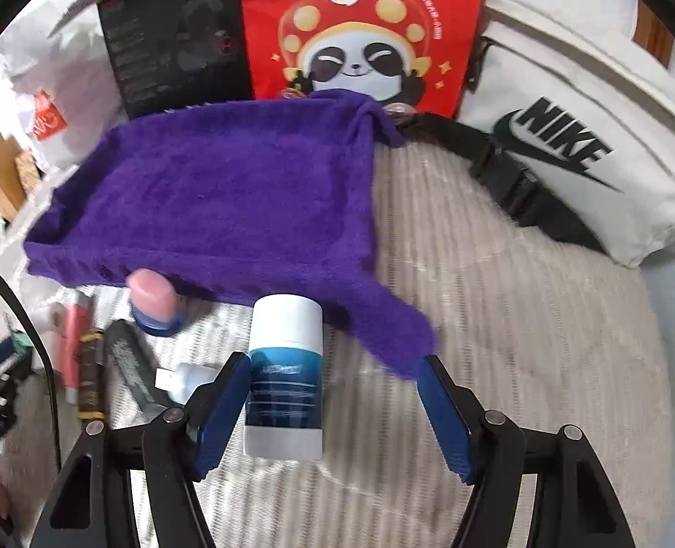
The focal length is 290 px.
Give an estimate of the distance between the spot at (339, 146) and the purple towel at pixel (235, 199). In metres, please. 0.106
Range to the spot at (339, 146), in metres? 0.248
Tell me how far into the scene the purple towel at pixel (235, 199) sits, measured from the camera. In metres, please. 0.216
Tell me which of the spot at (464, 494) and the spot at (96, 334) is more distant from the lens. spot at (96, 334)
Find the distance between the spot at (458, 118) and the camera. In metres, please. 0.269
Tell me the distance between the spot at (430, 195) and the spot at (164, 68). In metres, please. 0.349
